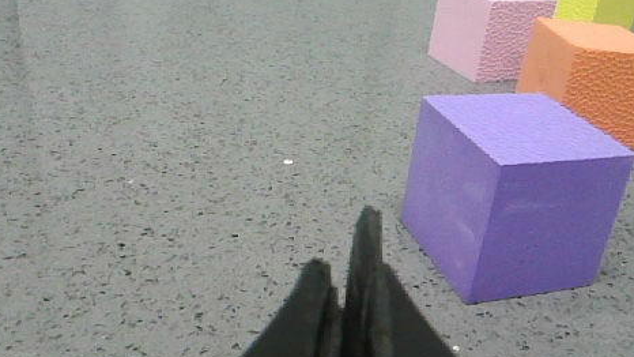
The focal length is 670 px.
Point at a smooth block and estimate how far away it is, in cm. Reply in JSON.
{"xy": [519, 183], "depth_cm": 23.1}
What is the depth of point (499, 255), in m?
0.24
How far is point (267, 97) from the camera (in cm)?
40.5
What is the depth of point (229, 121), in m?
0.37
